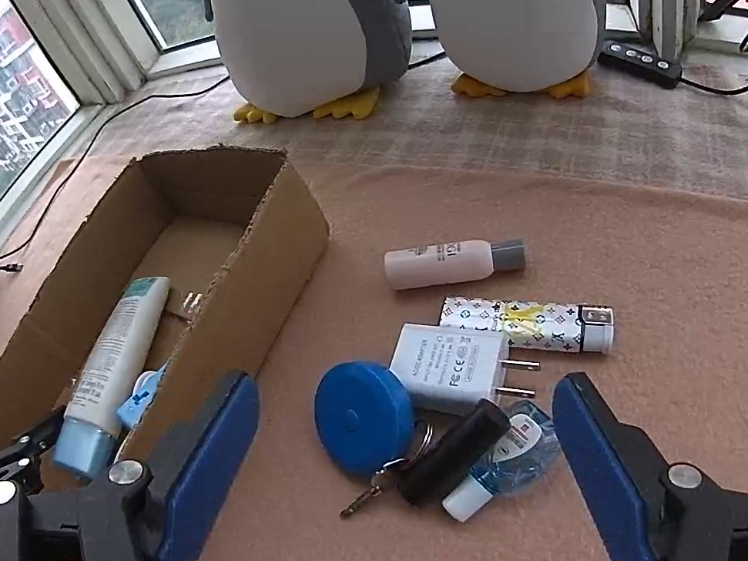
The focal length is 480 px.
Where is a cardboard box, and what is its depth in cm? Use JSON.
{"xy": [228, 221], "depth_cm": 32.6}
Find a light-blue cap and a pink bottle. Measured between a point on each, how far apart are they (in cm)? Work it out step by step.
Light-blue cap: at (82, 448), depth ≈ 20.1 cm
Pink bottle: at (463, 260), depth ≈ 23.4 cm
Offset in the image plane ≈ 23.1 cm
Depth offset = 23.4 - 20.1 = 3.3 cm
Distance = sqrt(offset in the image plane^2 + depth offset^2) = sqrt(23.1^2 + 3.3^2) = 23.3 cm
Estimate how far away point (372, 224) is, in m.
0.289
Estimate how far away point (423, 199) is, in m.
0.290
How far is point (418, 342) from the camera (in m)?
0.205
